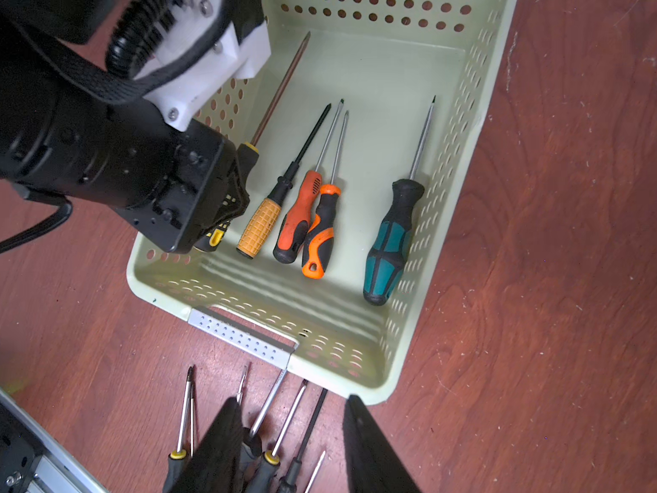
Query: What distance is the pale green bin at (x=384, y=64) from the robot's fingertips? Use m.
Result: About 0.297 m straight-line.
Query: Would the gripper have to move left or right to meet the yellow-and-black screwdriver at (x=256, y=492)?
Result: Left, that's it.
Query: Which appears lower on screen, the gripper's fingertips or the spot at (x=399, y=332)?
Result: In the photo, the gripper's fingertips appear lower than the spot at (x=399, y=332).
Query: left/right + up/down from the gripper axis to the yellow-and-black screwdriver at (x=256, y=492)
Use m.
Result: It's 0.030 m to the left and 0.201 m down.
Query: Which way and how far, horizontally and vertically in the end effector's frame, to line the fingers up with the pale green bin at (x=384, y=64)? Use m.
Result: The sideways and vertical offset from the gripper's axis to the pale green bin at (x=384, y=64) is 0.091 m to the right and 0.112 m up.
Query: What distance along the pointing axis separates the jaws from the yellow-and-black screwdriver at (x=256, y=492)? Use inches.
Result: Still 2.8 in.
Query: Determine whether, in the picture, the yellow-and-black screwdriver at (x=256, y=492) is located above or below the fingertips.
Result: In the picture, the yellow-and-black screwdriver at (x=256, y=492) is below the fingertips.
